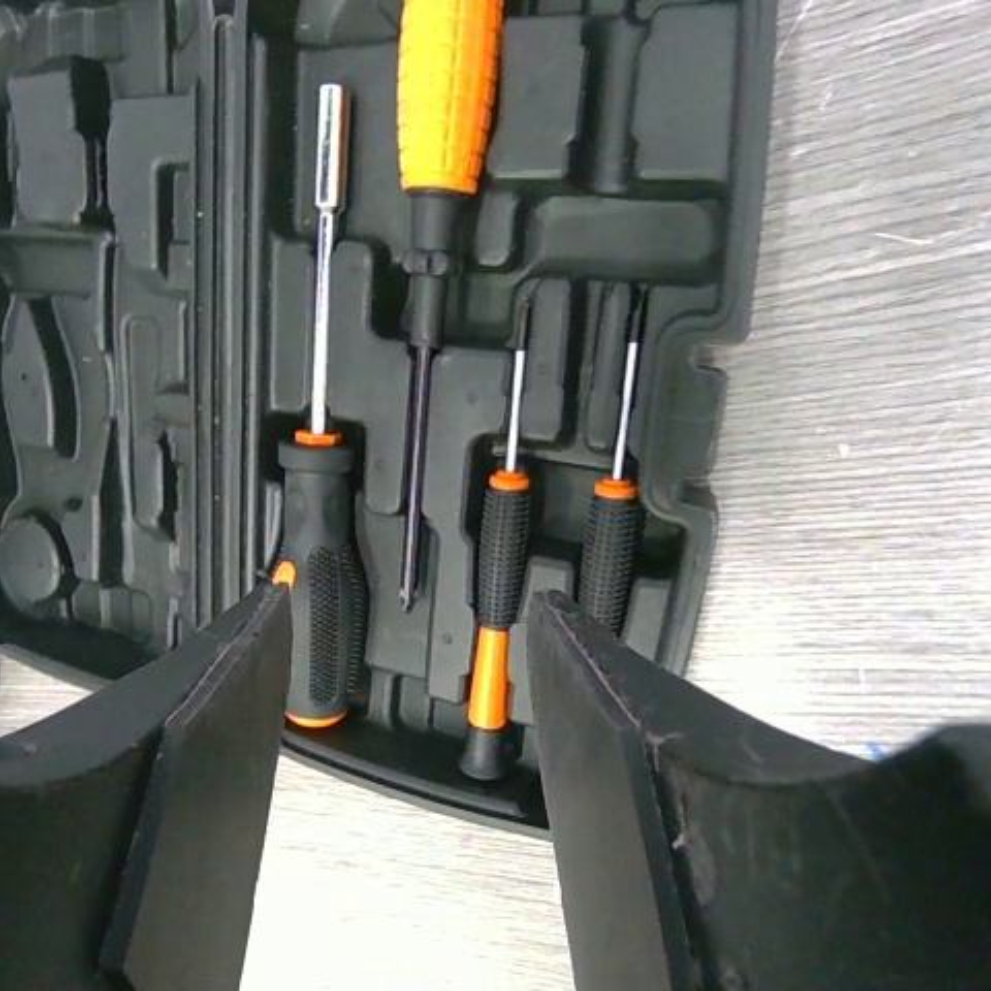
right or left: to end up in the horizontal centre of the frame, which way does the black plastic tool case near (106, 180) move? Return JSON.
Answer:
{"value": "right"}
which way from the jaws is the small orange-tipped screwdriver near (504, 527) in the image, right or left? Return JSON.
Answer:
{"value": "right"}
The direction from the black plastic tool case near (106, 180) to the small orange-tipped screwdriver near (504, 527) in the image: down or up? Return JSON.
Answer:
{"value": "down"}
i'm wondering: would 100 mm forward leave the fingertips short of the small orange-tipped screwdriver near (504, 527)? Return JSON.
Answer:
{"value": false}
